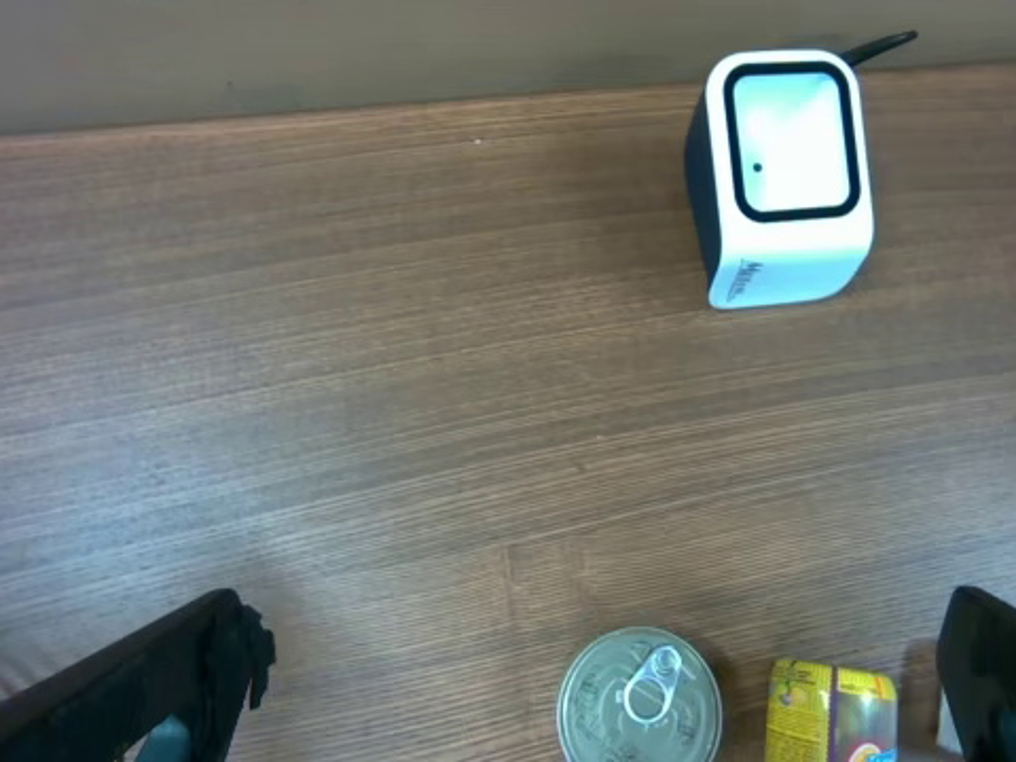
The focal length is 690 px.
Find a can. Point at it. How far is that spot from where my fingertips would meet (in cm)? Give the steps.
Where the fingertips would meet: pixel (591, 625), depth ≈ 9.5 cm
Can: pixel (642, 710), depth ≈ 31.1 cm
Forward = object depth - fingertip depth = 31.1 - 9.5 = 21.6 cm
Right of the fingertips ≈ 2.1 cm
Down from the fingertips ≈ 11.5 cm
Straight-line distance = sqrt(forward^2 + right^2 + down^2) = sqrt(21.6^2 + 2.1^2 + 11.5^2) = 24.6 cm
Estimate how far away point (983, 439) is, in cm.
40.9
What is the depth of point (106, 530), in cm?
34.0
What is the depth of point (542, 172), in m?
0.432
